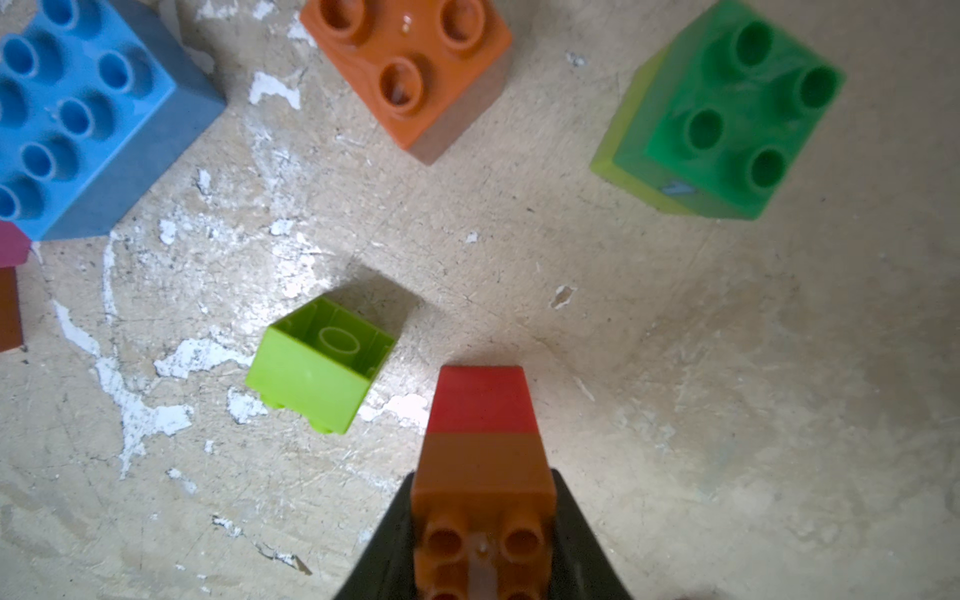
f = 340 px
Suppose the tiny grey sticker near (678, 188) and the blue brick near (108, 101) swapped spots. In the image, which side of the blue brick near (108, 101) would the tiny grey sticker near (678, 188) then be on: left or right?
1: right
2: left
2
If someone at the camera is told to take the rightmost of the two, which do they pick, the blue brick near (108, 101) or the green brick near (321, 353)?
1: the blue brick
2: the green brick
2
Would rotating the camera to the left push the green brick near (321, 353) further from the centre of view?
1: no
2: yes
1
